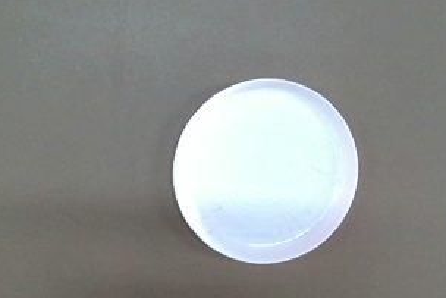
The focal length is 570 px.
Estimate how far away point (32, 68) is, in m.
0.548
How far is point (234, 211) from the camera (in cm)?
58.6
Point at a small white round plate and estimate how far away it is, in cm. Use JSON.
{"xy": [266, 169], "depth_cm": 57.9}
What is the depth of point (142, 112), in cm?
56.3
